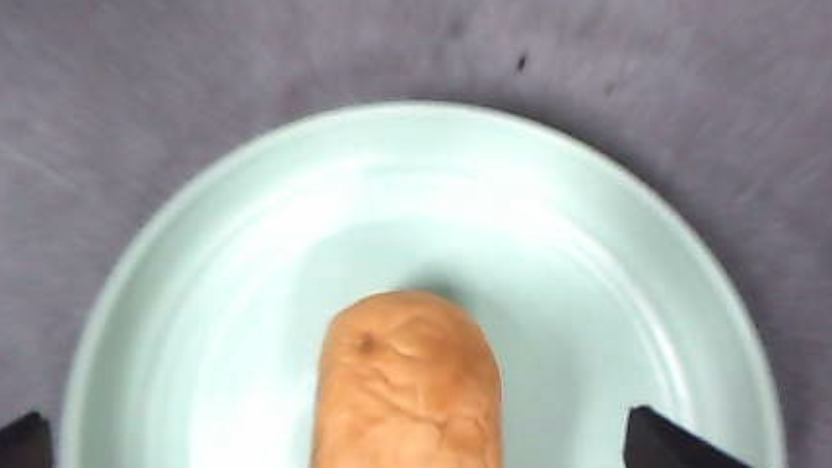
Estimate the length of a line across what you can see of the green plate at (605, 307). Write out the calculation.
Actual size ≈ 19.9 cm
Edges: (67, 400), (774, 400)
Size in pixels = 774 - 67 = 707 px
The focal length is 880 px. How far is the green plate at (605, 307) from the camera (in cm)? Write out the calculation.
Depth = focal length · actual size / size in pixels = 880 · 19.9 / 707 = 24.8 cm
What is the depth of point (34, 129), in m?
0.309
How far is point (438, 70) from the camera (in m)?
0.288
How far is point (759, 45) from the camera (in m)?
0.272
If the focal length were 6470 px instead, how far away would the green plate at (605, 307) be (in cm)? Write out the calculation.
Depth = focal length · actual size / size in pixels = 6470 · 19.9 / 707 = 182.1 cm
